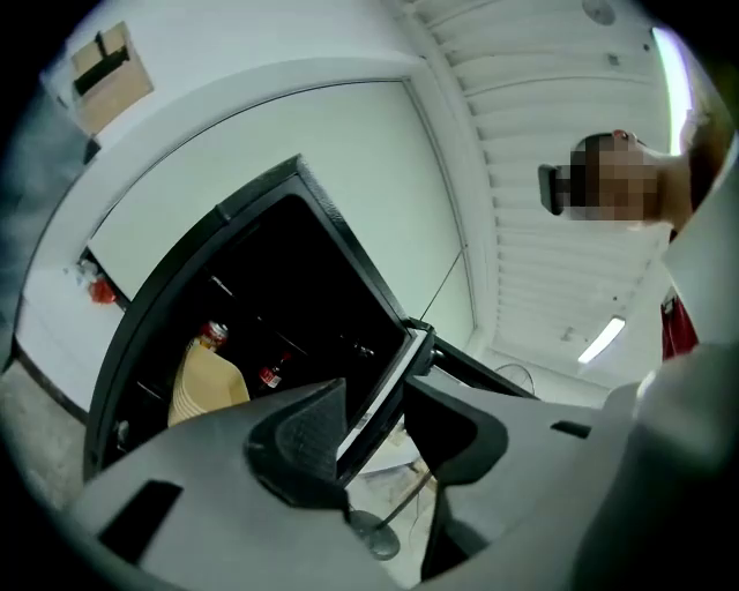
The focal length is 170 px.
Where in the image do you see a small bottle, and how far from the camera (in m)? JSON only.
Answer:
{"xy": [273, 373], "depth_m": 0.376}

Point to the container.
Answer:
(208, 388)

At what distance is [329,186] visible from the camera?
796 millimetres

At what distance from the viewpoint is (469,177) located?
133.1 cm

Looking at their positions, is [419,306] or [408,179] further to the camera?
[419,306]

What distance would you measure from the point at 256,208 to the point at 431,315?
179.7cm

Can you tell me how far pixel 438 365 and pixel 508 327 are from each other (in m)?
3.727

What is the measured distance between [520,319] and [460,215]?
2.361 m

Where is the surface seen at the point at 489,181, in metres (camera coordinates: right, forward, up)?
(1.248, 1.464, 1.193)

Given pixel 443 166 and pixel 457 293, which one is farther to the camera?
pixel 457 293

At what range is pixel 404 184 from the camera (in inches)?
44.58

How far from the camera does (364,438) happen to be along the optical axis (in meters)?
0.242

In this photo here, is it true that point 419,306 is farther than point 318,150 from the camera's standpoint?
Yes

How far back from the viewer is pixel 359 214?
94.8 cm

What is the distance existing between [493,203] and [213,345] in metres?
2.458

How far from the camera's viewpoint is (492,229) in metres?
1.789

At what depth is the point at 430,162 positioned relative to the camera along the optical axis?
1.279m

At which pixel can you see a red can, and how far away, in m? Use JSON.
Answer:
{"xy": [213, 334], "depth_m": 0.287}

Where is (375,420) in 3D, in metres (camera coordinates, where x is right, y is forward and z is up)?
(0.007, 0.256, -0.215)

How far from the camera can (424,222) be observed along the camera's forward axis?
4.481 feet
